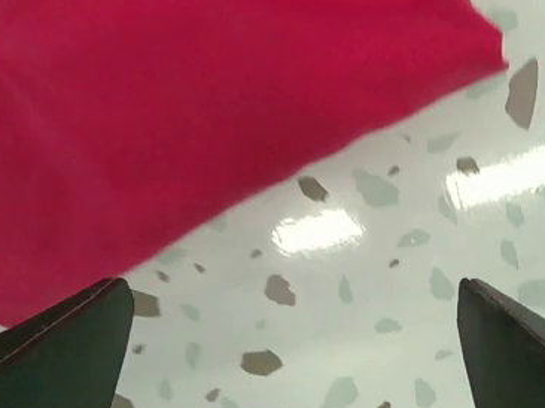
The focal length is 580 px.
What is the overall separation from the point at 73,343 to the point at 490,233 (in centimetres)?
18.3

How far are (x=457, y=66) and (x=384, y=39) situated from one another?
3.0 cm

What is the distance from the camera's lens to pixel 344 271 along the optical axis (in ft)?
0.840

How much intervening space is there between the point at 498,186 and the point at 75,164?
0.178 metres

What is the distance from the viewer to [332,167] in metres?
0.241

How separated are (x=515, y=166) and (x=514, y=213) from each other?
2.1cm

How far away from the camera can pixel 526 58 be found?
0.218 m

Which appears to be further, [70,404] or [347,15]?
[347,15]

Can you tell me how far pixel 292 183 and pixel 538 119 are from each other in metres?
0.104

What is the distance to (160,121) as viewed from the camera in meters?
0.241

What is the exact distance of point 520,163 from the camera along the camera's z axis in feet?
0.758

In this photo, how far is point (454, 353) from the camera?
0.263m

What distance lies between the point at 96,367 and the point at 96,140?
13.8 cm

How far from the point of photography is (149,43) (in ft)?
0.759

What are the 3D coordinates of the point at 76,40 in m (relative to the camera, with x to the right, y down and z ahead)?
(-0.077, -0.064, 0.234)

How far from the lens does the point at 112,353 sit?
138 mm

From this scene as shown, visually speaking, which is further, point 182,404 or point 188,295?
point 182,404

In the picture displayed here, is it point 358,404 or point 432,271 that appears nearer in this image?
point 432,271

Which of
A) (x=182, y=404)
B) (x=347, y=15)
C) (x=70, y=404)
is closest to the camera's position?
(x=70, y=404)

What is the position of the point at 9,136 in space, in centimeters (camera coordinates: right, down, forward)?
(-10.9, -2.8, 25.0)

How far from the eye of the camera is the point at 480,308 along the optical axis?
4.89 inches

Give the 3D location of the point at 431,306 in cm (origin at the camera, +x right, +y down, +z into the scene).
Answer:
(7.1, 4.6, 25.6)

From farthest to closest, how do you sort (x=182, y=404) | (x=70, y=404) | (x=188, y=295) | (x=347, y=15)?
(x=182, y=404) > (x=188, y=295) > (x=347, y=15) > (x=70, y=404)
